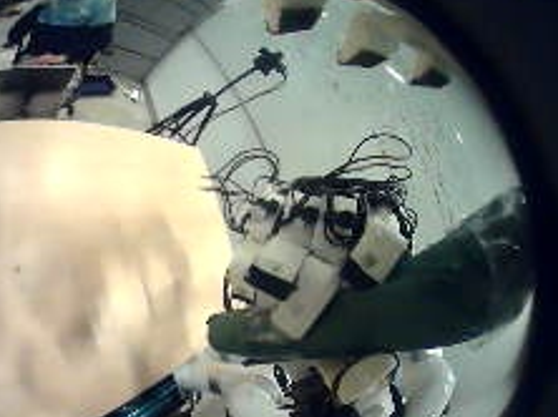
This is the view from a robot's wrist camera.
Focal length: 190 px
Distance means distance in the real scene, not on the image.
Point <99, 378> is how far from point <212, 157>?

1.450 meters

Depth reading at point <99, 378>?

0.139 meters

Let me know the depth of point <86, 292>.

0.207 meters

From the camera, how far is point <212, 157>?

1.391 meters

